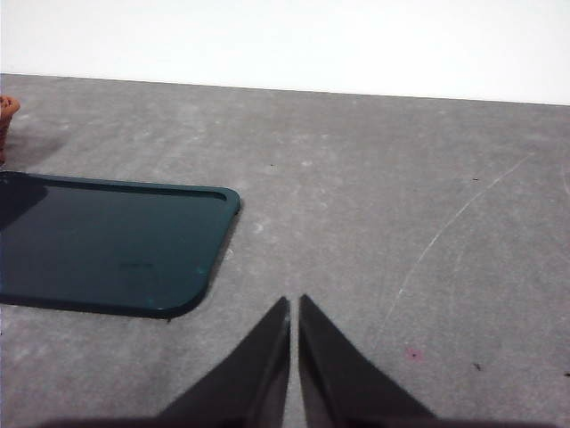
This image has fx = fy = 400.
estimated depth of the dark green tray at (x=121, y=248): 13in.
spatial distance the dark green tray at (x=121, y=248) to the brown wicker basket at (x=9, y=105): 10in.
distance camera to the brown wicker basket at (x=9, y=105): 17in.
